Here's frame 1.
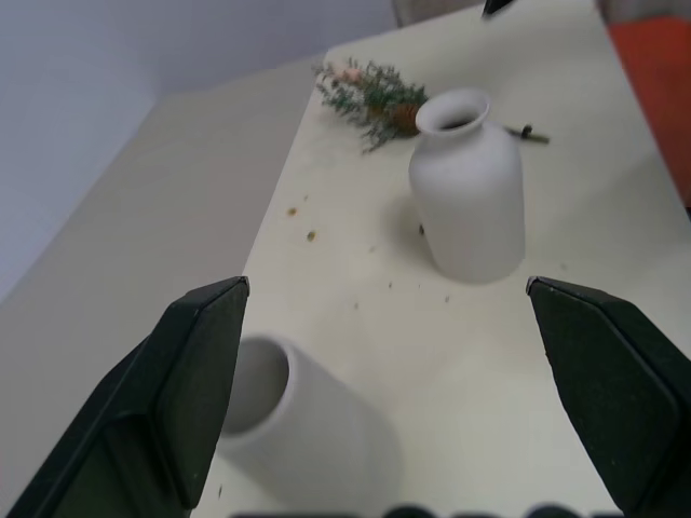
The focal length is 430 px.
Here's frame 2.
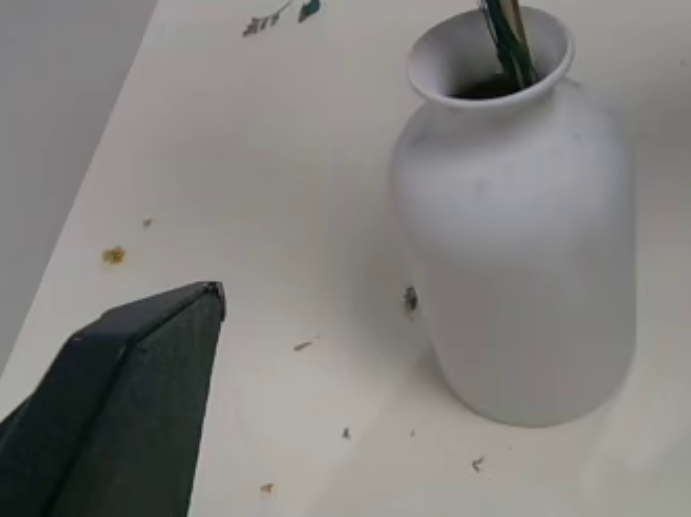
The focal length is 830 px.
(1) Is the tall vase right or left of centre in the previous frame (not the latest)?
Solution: right
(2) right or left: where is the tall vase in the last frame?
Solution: right
